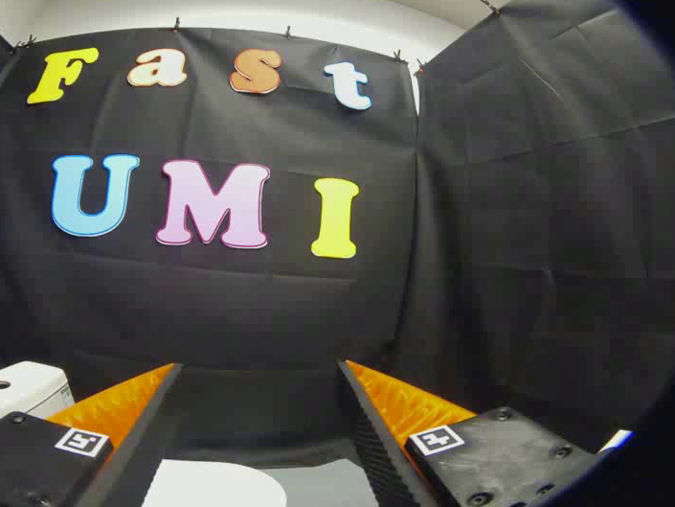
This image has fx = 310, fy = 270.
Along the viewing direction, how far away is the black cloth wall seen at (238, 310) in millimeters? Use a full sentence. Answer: The distance from the camera to the black cloth wall seen at (238, 310) is 926 mm.
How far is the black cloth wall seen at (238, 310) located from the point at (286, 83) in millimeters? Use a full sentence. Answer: The real-world distance between the black cloth wall seen at (238, 310) and the point at (286, 83) is approximately 940 mm.
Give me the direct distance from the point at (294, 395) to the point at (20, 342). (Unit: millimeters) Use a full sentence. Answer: The distance from the point at (294, 395) to the point at (20, 342) is 1071 mm.
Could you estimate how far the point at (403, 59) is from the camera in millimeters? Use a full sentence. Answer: In this image, the depth of the point at (403, 59) is roughly 1135 mm.
